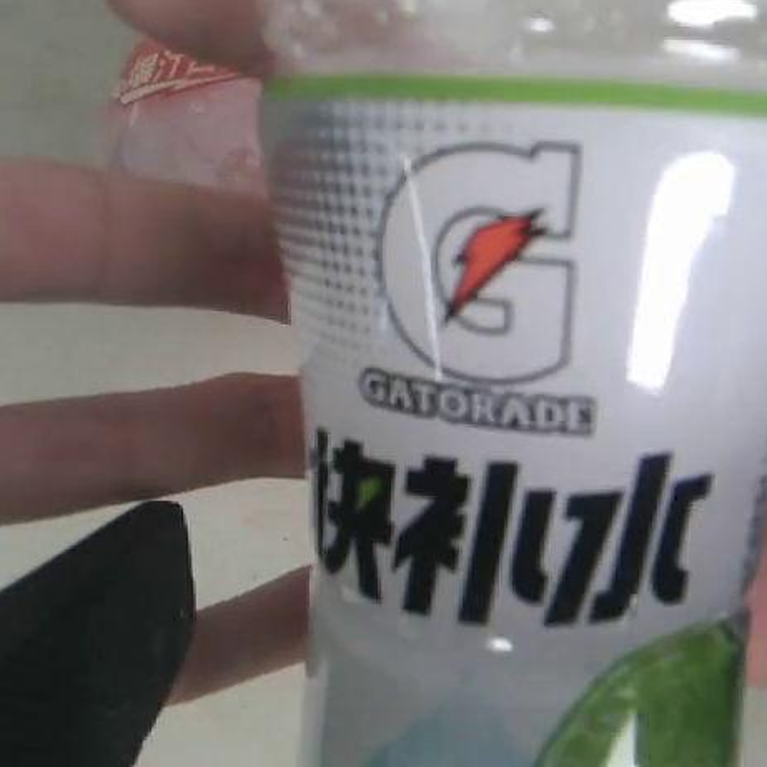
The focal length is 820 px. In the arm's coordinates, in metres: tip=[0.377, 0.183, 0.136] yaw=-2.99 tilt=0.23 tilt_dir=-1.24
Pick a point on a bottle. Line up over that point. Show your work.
Bottle: pixel (564, 188)
Where the gripper would land: (497, 554)
Gap right in the image ≈ 0.007 m
Gap up in the image ≈ 0.051 m
Image right, in the arm's axes = (cos(yaw), sin(yaw)) = (cos(-2.99), sin(-2.99)) = (-0.989, -0.151)
Image up, in the arm's axes = (-sin(yaw), cos(yaw)) = (0.151, -0.989)
Move = gap right · image right + gap up · image up = 0.007 · (-0.989, -0.151) + 0.051 · (0.151, -0.989) = (0.001, -0.051) m
Target = tip + move = (0.377, 0.183) + (0.001, -0.051) = (0.378, 0.132) m
Length of the move = √(0.001² + (-0.051)²) = 0.051 m
Lined up before moving (within 0.02 m)? 0.051 ≥ 0.02, so no
